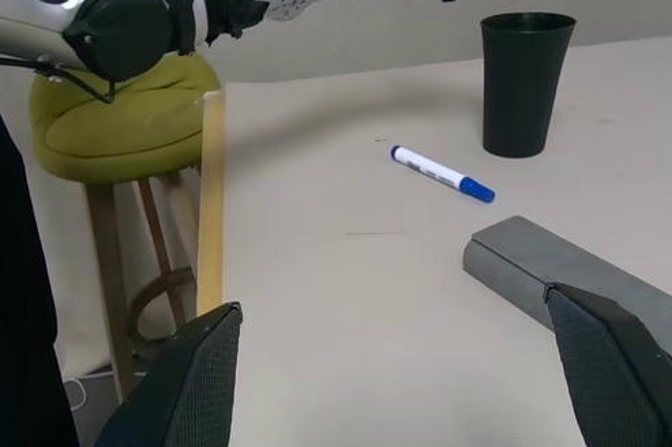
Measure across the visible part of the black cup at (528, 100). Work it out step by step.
Actual size ≈ 13.2 cm
Opposite edges: (528, 12), (528, 156)
Size in pixels = 156 - 12 = 144 px
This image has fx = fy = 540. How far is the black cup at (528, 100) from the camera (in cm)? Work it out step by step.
Distance = focal length × actual size / size in pixels = 540 × 13.2 / 144 = 49.5 cm
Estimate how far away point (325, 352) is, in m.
0.326
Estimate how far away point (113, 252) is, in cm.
105.6
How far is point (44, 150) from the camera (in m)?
0.873
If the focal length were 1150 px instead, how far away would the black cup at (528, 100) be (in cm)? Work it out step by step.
Distance = focal length × actual size / size in pixels = 1150 × 13.2 / 144 = 105.4 cm
